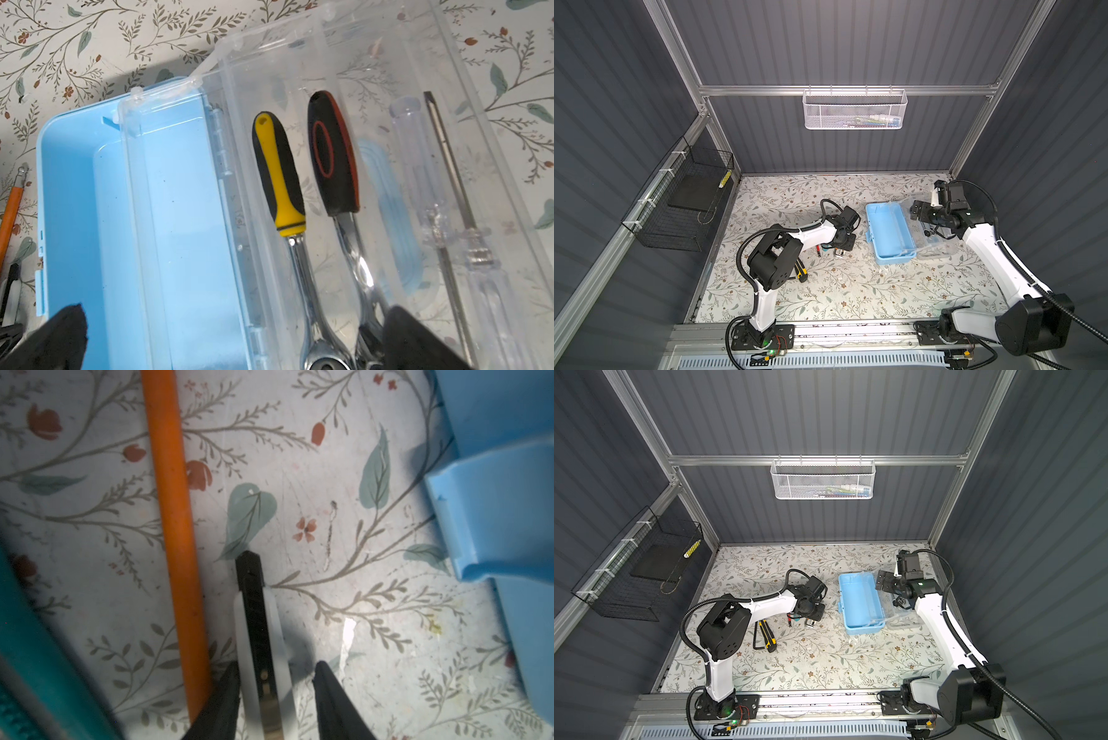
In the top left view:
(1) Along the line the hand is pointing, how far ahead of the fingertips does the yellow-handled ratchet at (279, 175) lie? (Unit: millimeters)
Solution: 82
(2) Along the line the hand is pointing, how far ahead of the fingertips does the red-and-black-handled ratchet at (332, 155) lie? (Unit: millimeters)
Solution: 82
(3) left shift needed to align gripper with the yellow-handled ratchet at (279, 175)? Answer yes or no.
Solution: no
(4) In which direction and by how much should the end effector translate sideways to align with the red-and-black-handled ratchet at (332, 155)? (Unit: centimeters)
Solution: right by 5.4
